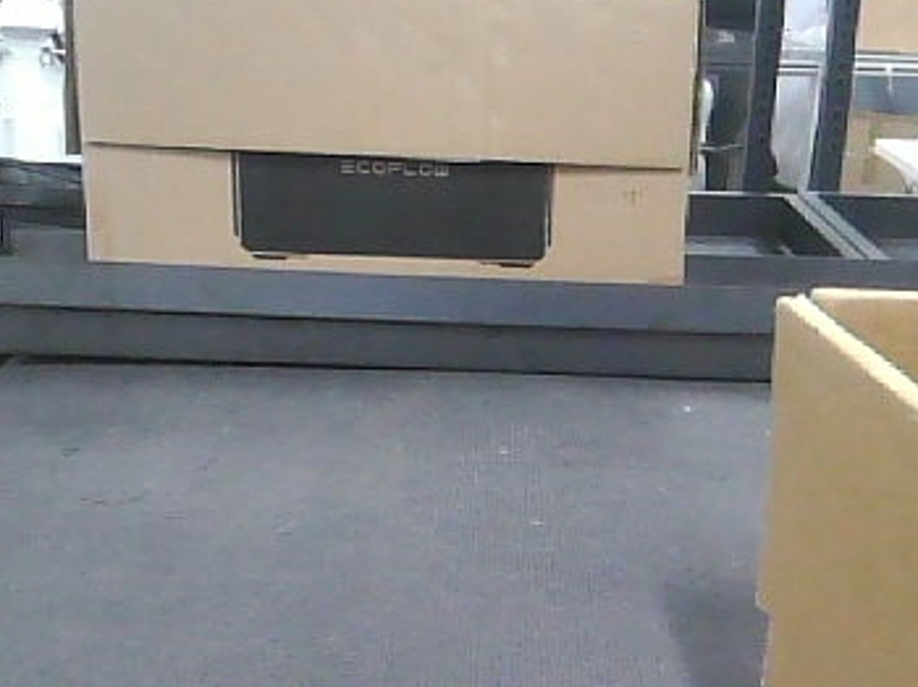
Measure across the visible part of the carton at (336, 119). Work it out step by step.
Actual size ≈ 44.8 cm
Endpoints: (79, 109), (690, 135)
Size in pixels = √((690 - 79)² + (135 - 109)²) = 612 px
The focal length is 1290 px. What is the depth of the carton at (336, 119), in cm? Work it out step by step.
Distance from the camera = focal length · actual size / size in pixels = 1290 · 44.8 / 612 = 94.4 cm
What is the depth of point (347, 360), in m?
1.020
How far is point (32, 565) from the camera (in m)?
0.704
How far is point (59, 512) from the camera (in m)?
0.768
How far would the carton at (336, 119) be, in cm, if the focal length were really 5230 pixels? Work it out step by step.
Distance from the camera = focal length · actual size / size in pixels = 5230 · 44.8 / 612 = 382.8 cm
